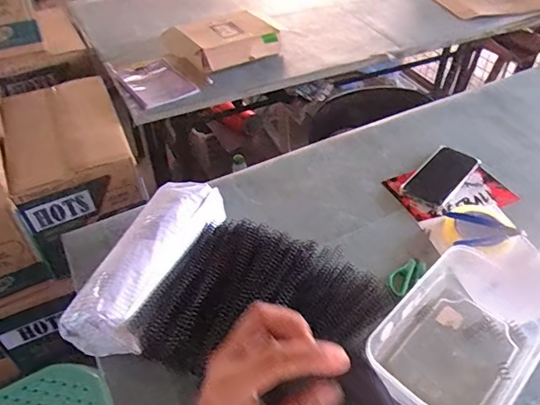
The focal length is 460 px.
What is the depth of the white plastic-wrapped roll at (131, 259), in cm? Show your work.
Edges: (202, 183), (87, 354)
Physical size parallel to the image plane ~ 28.6 cm
Size in pixels = sqrt((202 - 87)**2 + (354 - 183)**2) = 206 px
Depth = focal length * physical size / size in pixels = 460 * 28.6 / 206 = 63.9 cm
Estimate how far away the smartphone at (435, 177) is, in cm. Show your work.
Edges: (461, 152), (417, 202)
Physical size parallel to the image plane ~ 12.0 cm
Size in pixels = sqrt((461 - 417)**2 + (202 - 152)**2) = 67 px
Depth = focal length * physical size / size in pixels = 460 * 12.0 / 67 = 82.4 cm
